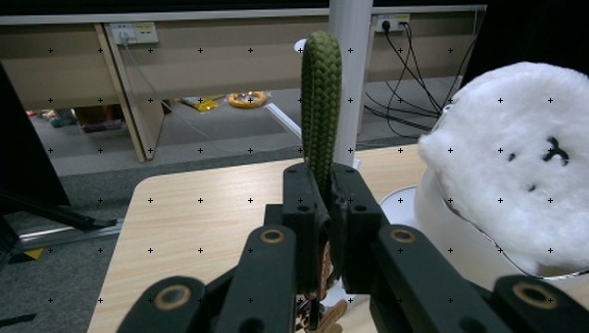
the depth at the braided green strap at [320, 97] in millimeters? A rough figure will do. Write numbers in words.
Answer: eighty-nine millimetres
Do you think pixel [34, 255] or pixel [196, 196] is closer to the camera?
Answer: pixel [196, 196]
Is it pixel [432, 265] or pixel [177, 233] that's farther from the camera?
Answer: pixel [177, 233]
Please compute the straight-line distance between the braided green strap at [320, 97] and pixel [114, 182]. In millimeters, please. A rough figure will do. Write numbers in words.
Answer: one thousand five hundred sixty-one millimetres
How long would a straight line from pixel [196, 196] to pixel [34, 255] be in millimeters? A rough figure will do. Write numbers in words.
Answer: one thousand sixty-one millimetres
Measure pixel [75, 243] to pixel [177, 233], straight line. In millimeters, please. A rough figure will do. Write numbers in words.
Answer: one thousand thirty-seven millimetres
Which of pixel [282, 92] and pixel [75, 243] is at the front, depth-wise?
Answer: pixel [75, 243]
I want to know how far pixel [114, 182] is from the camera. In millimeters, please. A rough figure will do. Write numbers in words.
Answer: one thousand three hundred ninety-seven millimetres
